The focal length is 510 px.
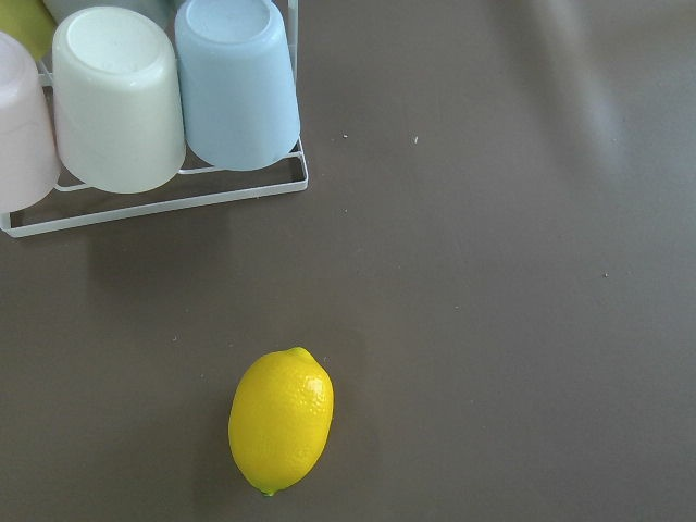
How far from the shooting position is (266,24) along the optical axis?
10.53 inches

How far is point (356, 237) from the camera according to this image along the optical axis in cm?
41.4

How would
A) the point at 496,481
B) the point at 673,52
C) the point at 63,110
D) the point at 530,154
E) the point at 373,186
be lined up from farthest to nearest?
the point at 673,52, the point at 530,154, the point at 373,186, the point at 496,481, the point at 63,110

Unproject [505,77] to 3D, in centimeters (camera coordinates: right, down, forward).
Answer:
(14.9, -17.7, 48.1)

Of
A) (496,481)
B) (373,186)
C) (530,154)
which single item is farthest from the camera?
(530,154)

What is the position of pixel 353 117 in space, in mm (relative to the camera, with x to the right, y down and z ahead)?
(5, -129, 447)

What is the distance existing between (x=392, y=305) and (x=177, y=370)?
16.8cm

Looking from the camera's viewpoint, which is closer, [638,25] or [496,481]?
[496,481]

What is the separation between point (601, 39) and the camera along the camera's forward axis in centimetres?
51.2

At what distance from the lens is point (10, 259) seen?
372 millimetres

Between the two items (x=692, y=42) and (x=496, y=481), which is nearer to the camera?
(x=496, y=481)

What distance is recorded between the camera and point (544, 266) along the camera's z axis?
42.7 cm

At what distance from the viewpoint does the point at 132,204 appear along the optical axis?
1.301 feet

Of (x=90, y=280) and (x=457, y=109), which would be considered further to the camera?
(x=457, y=109)

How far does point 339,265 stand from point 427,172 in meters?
0.117

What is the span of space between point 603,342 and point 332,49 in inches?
13.70

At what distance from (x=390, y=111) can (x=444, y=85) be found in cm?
6.1

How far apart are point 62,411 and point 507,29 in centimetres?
50.9

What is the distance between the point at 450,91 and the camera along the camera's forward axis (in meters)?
0.468

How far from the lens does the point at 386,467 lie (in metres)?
0.364

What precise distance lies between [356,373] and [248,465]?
106 millimetres

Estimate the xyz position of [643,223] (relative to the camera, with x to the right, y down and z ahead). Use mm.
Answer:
(264, -36, 453)

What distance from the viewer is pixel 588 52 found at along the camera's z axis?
19.84 inches
